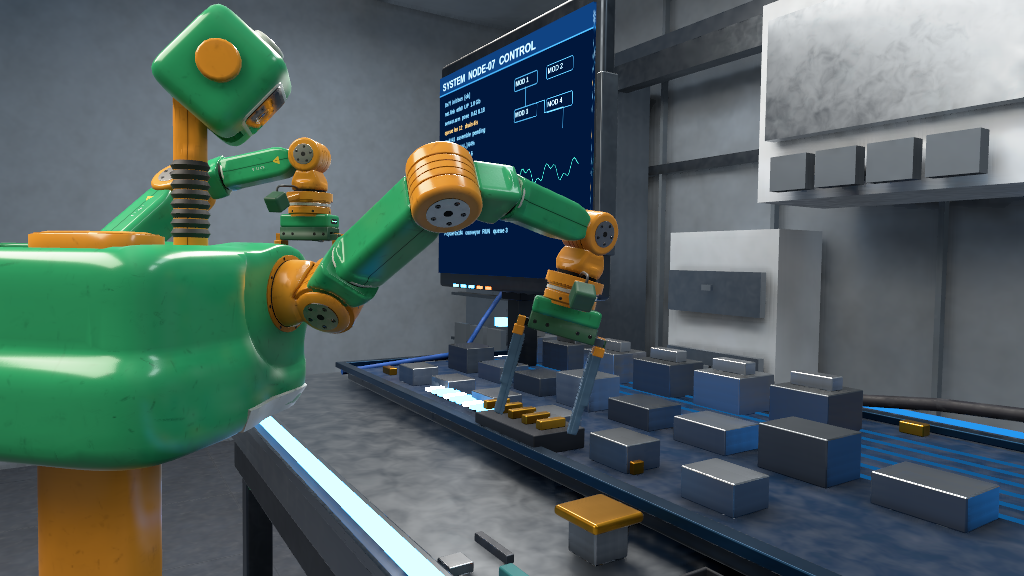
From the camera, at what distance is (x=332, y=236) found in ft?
3.296

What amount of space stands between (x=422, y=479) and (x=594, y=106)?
43.61 inches

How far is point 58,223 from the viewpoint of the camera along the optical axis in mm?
3993

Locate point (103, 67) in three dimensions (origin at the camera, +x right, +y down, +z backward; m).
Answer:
(-2.545, -1.373, -4.082)

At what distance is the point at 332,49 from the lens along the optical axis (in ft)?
15.875

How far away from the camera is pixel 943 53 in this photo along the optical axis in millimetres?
2182

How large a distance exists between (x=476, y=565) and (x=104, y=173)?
4.239m

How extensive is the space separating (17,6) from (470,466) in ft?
14.105

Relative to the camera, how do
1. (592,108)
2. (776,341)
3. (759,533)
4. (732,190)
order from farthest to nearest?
(732,190), (776,341), (592,108), (759,533)

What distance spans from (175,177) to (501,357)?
1.712 metres

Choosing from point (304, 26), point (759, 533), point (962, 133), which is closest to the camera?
point (759, 533)

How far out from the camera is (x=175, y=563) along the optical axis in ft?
8.979

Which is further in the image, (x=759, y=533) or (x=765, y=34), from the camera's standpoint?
(x=765, y=34)

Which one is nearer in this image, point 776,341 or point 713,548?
point 713,548

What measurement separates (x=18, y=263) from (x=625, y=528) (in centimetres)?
75.8

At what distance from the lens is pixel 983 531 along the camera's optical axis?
89.1 cm

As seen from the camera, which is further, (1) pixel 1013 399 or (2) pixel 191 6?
(2) pixel 191 6

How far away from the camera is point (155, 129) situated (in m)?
4.248

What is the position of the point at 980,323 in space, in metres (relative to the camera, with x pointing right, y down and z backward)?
(1.985, 0.150, -2.776)

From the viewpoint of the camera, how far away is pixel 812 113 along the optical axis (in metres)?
2.581

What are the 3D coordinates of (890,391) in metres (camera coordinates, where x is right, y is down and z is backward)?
(1.787, 0.489, -3.094)

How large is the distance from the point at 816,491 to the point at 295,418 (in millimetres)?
1193

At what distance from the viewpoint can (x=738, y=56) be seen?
133.30 inches
